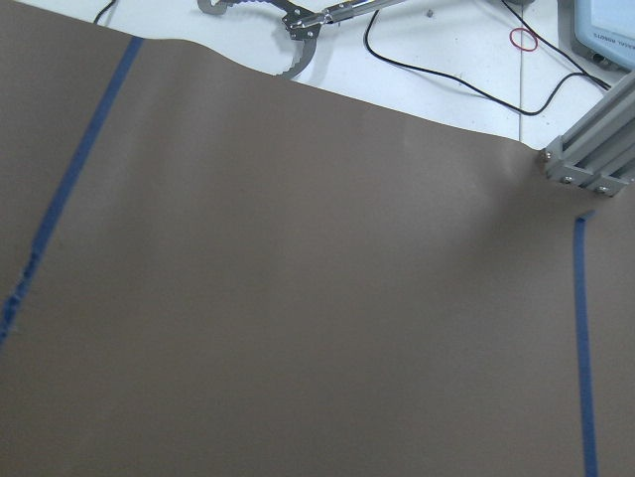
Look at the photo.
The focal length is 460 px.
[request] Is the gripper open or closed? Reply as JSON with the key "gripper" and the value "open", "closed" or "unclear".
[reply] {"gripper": "unclear"}
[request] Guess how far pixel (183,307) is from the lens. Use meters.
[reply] 0.310 m
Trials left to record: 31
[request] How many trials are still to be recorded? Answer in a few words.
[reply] 31 trials
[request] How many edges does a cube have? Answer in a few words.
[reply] Twelve edges
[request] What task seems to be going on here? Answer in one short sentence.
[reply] No task is clearly under way, as the brown work surface has nothing on it to handle.
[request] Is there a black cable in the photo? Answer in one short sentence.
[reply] Yes, a black cable curves across the white area at the top.
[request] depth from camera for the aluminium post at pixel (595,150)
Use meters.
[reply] 0.364 m
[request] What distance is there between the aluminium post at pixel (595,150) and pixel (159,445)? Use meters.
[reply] 0.379 m
